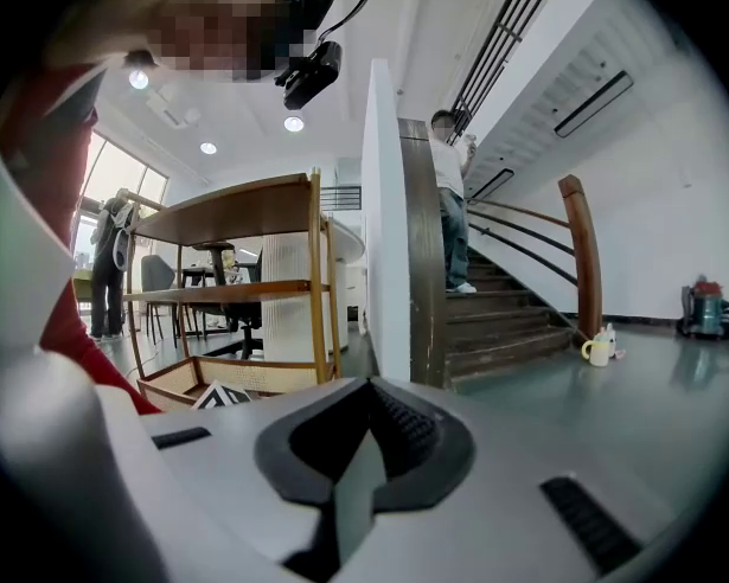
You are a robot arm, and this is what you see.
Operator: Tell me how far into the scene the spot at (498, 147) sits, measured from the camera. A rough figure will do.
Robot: 66 inches
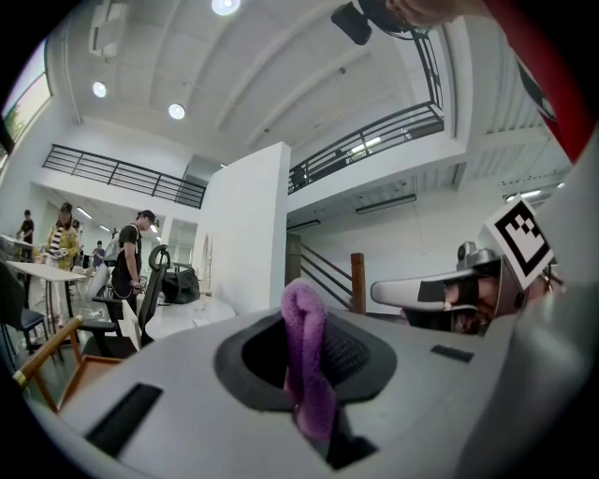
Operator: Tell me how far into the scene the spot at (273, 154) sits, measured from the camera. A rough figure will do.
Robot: 40 inches
